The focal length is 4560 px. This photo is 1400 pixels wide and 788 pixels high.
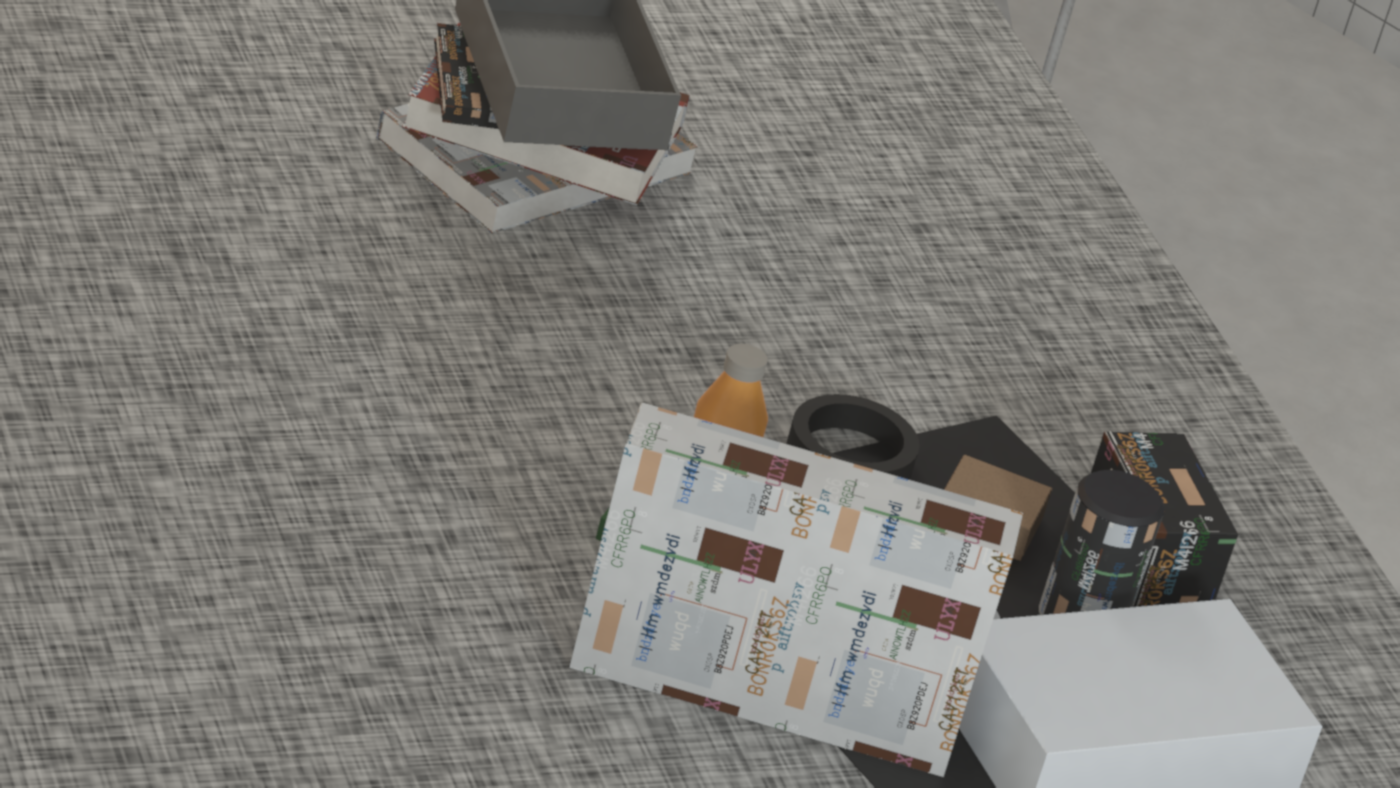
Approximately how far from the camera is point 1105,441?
3488 millimetres

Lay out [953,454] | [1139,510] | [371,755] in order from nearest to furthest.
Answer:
[371,755]
[1139,510]
[953,454]

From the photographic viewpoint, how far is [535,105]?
363.7 cm

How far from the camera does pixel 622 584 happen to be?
3.190 metres

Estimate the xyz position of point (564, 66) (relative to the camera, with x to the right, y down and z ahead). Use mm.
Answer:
(-112, -270, 3762)

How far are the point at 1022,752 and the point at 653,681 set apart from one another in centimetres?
26.6

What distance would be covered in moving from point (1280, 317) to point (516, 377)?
195.5 cm

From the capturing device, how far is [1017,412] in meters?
3.629

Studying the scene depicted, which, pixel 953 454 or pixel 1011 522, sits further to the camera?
pixel 953 454

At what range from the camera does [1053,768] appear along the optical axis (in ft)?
10.406

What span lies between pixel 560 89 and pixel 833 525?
2.088ft

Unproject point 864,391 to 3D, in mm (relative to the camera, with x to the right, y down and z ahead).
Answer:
(130, -2, 3607)

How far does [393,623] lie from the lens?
3239 mm

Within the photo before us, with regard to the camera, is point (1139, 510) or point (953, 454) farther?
point (953, 454)

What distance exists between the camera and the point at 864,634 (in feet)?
10.413

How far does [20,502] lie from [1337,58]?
9.619 ft

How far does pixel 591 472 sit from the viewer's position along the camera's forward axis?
3.439 meters

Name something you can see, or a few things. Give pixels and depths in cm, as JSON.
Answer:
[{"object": "can", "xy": [1103, 544], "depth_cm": 333.2}]
